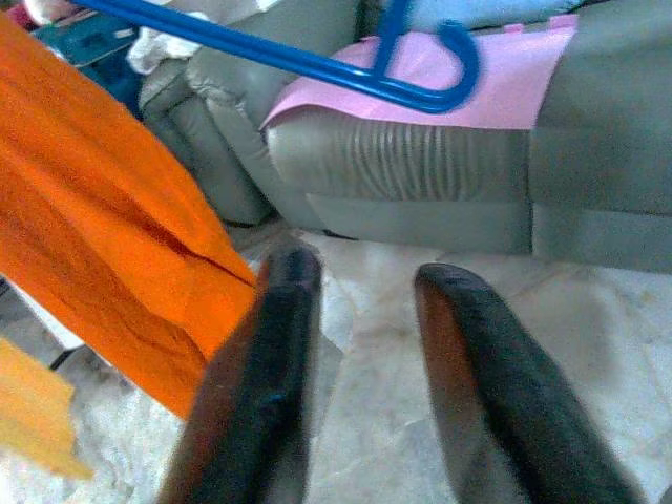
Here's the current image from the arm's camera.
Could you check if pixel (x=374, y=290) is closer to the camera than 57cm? No.
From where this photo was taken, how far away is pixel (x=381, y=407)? Pixel (x=381, y=407) sits about 84cm away.
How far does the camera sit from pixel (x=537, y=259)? Maybe 95cm.
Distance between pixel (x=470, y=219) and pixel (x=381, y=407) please My estimate is 43cm.
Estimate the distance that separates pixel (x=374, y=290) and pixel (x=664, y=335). About 59cm, straight-line.
